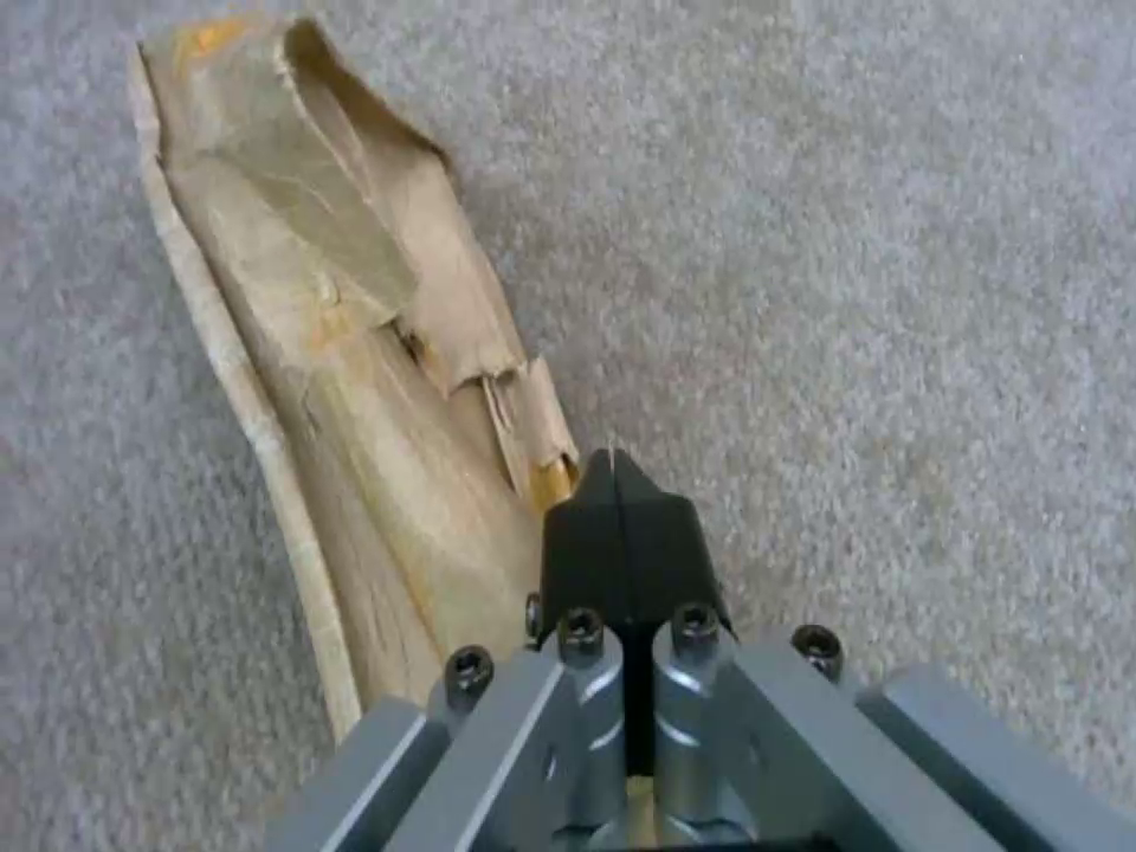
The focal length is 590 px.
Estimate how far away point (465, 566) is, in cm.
11.6
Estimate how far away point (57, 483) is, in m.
0.126
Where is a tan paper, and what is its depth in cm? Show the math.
Pixel: (408, 433)
Edges: (227, 395), (503, 298)
Span in the image = √((503 - 227)² + (395 - 298)²) = 293 px
Real span ≈ 6.1 cm
Distance = focal length · real span / span in the image = 590 · 6.1 / 293 = 12.3 cm
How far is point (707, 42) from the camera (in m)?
0.209
